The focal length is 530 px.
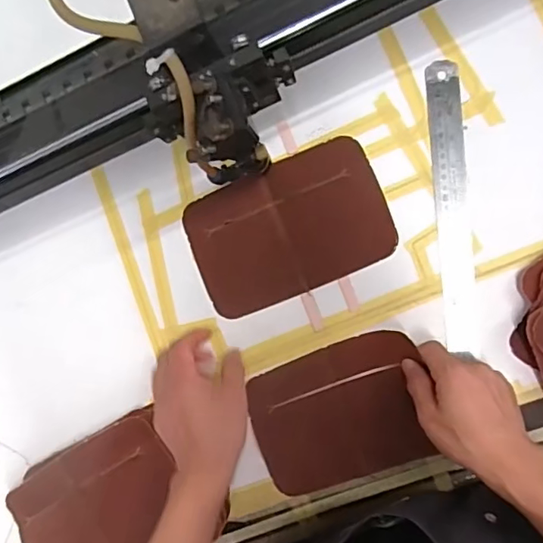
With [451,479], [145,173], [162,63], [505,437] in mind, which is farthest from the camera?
[145,173]

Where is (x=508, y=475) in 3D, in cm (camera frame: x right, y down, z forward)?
(18.2, 15.6, 39.3)

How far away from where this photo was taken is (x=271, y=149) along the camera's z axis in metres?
0.545

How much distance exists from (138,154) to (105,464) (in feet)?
1.057

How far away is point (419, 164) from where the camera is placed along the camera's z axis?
0.521 metres

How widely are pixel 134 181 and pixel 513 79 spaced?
38.4 cm

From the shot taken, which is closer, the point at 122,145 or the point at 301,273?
the point at 122,145

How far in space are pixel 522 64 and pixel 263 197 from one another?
27.0 centimetres

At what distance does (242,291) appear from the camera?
55.1 cm

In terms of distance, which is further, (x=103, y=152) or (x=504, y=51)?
(x=504, y=51)

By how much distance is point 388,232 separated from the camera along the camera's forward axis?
0.524 meters

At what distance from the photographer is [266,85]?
16.79 inches

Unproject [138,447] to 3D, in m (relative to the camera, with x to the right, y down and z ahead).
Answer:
(-0.136, 0.182, 0.537)

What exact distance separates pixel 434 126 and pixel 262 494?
403 millimetres

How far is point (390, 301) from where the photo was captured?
0.517 m

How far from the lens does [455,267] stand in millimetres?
511

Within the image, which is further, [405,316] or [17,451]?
[17,451]

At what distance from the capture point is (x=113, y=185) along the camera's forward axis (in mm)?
576

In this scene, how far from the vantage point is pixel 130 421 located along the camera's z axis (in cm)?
54.3

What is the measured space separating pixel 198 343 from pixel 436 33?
0.370 metres

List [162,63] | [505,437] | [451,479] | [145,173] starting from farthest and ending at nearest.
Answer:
[145,173] > [451,479] > [505,437] > [162,63]

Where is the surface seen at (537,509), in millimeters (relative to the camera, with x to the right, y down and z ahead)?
(195, 175, 373)

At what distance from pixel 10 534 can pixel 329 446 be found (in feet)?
1.224
